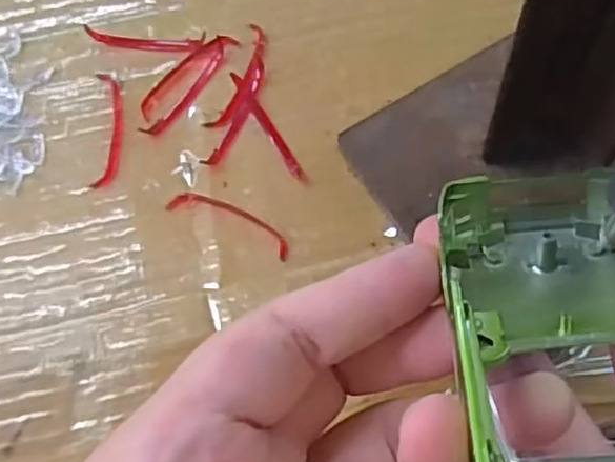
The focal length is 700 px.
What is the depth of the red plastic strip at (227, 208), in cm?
24.0
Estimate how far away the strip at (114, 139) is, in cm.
25.2
